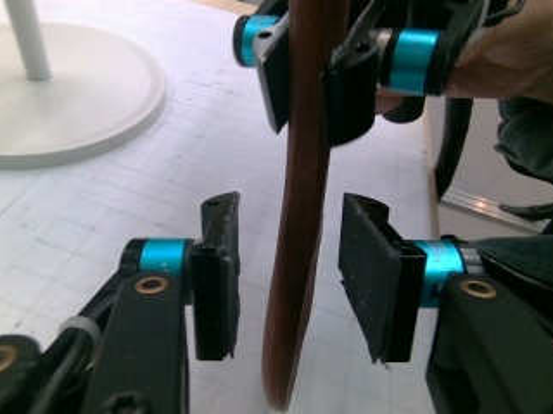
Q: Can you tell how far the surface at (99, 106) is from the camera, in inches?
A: 11.4 inches
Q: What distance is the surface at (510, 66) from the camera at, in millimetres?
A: 207 millimetres
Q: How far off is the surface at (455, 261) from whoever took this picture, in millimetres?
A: 82 millimetres
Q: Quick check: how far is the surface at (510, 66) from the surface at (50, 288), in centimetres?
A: 27.4 centimetres
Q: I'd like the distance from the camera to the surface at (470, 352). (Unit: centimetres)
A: 6.2 centimetres
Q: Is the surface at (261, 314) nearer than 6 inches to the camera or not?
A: no
